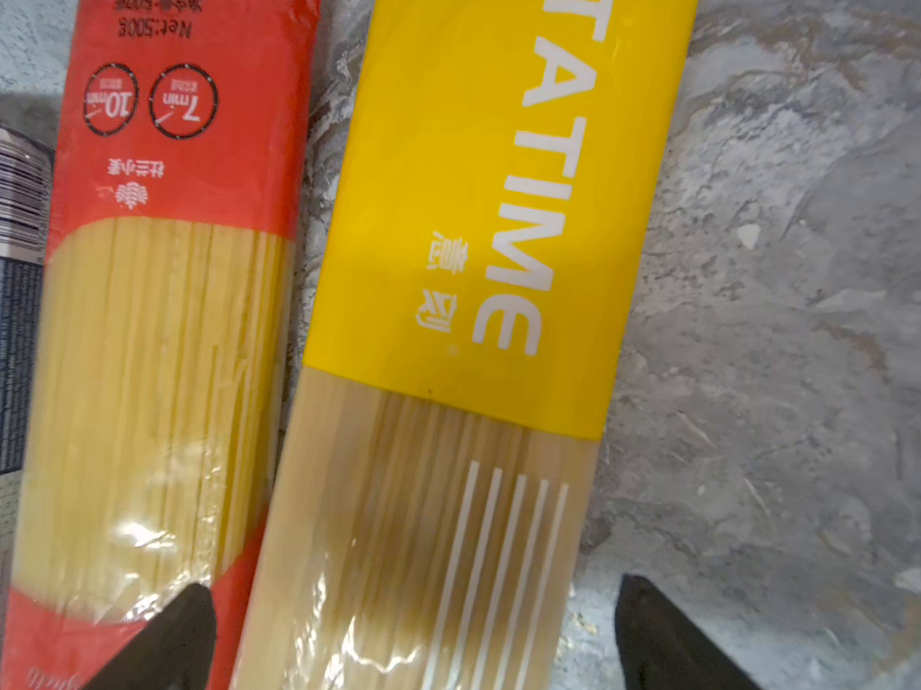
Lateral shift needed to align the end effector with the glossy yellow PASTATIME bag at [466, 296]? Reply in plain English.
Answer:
To line the gripper up with the glossy yellow PASTATIME bag at [466, 296], it needs to move 1.6 cm right.
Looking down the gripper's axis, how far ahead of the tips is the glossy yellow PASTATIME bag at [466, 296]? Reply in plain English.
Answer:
Only counting the approach direction, the glossy yellow PASTATIME bag at [466, 296] is forward of the fingertip plane by 4.3 cm.
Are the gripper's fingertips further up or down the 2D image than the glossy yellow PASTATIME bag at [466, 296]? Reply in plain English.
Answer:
The gripper's fingertips are further down in the 2D image.
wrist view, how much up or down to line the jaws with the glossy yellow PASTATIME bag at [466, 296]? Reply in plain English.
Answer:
According to the wrist camera, the glossy yellow PASTATIME bag at [466, 296] sits relative to the claw's center line at 4.6 cm up.
